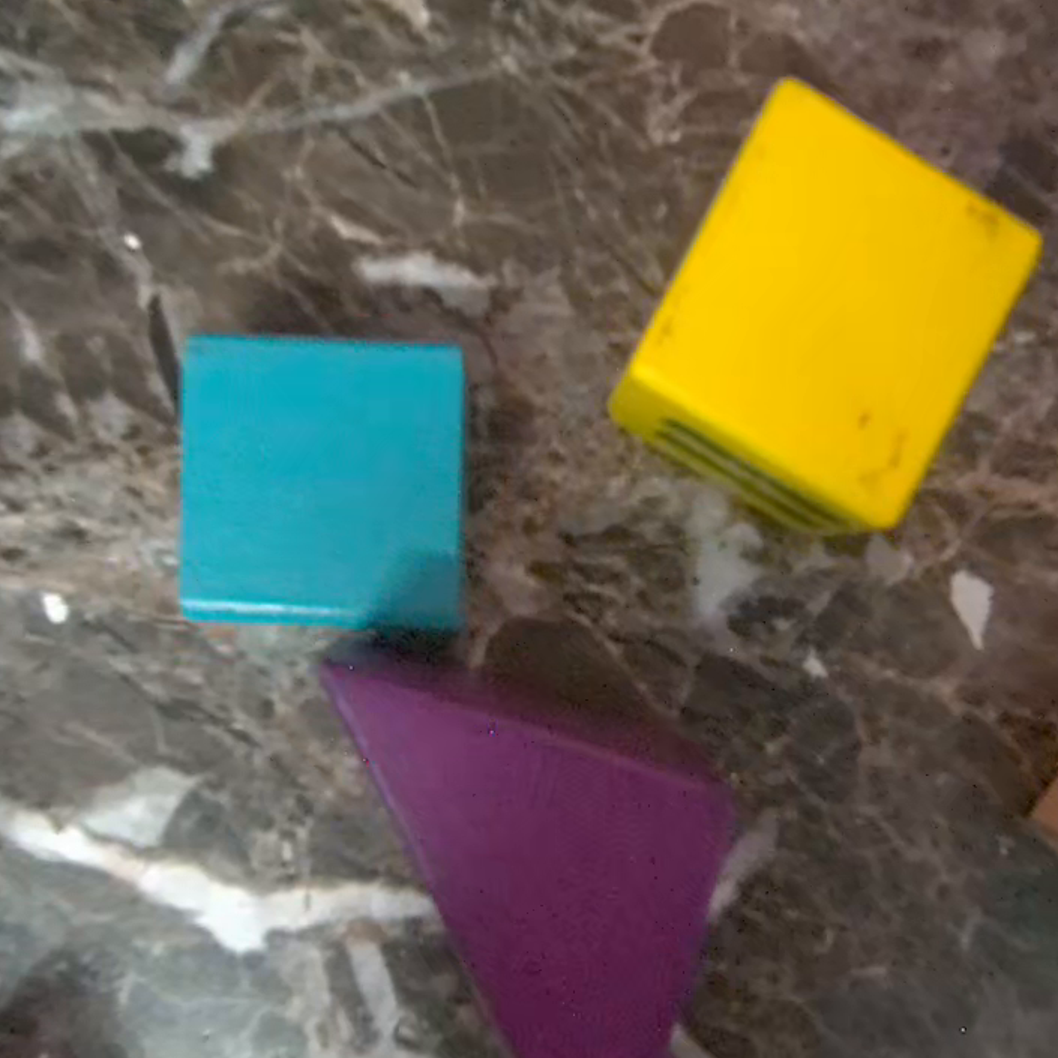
Placing a thin print of this photo face up on a lightbox and looking down, which side would the yellow cube at (853, 272) appear on: left or right? Answer: Right
To touch the yellow cube at (853, 272) and then the teal cube at (323, 434), should the gripper travel to the left or right? Answer: Left
